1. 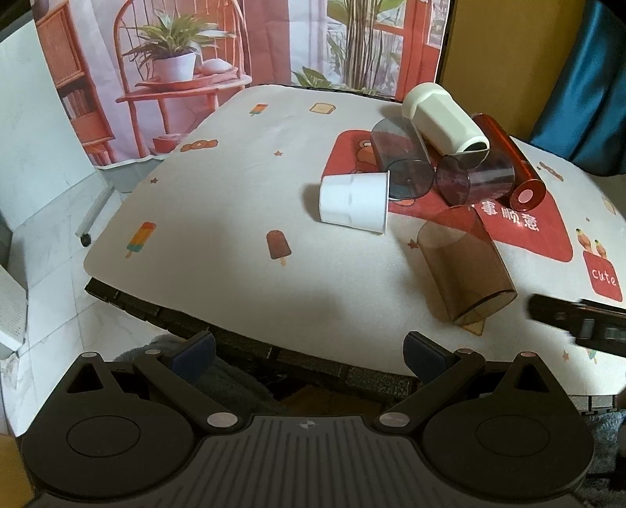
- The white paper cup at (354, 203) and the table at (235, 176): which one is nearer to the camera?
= white paper cup
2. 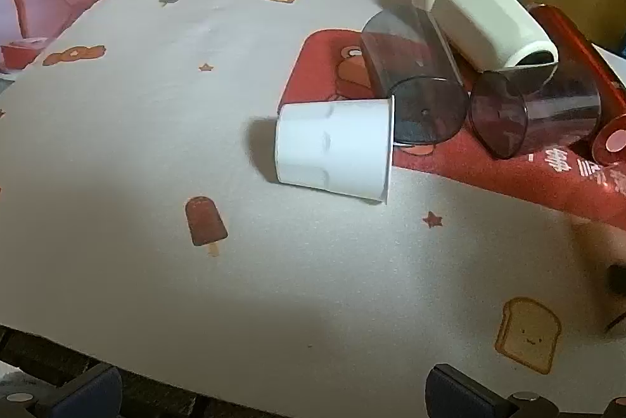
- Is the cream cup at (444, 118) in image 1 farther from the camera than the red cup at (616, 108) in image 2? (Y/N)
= Y
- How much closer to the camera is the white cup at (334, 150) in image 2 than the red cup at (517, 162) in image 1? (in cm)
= 5.4
